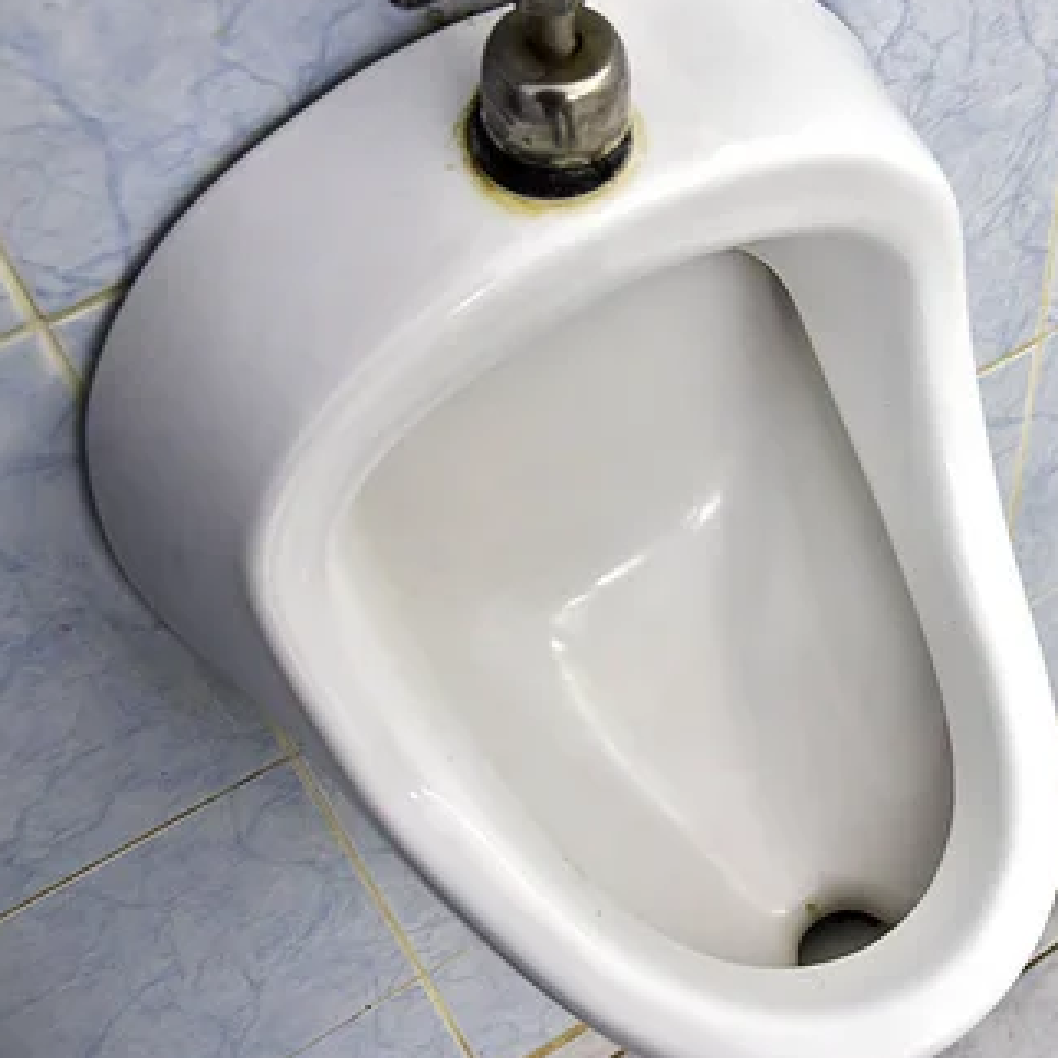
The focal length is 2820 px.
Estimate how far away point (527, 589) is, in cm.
107.9
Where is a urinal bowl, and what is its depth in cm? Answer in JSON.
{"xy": [622, 533], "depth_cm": 109.3}
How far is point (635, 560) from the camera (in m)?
1.100
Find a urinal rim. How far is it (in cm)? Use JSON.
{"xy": [1000, 731], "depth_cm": 104.5}
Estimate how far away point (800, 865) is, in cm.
110.7
